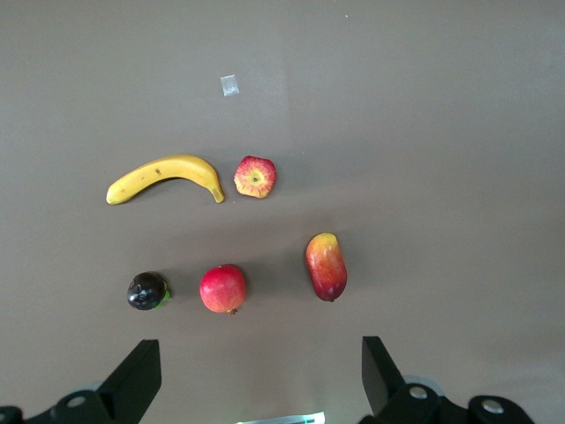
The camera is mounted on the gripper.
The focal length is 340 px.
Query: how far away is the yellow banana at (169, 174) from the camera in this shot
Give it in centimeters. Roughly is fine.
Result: 54
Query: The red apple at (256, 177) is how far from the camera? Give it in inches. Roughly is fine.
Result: 21
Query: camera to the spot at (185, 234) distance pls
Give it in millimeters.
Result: 598
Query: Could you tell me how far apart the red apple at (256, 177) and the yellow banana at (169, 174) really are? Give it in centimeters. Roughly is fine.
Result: 14
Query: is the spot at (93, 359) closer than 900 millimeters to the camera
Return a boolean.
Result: True
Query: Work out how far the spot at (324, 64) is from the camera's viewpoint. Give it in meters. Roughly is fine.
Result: 0.55
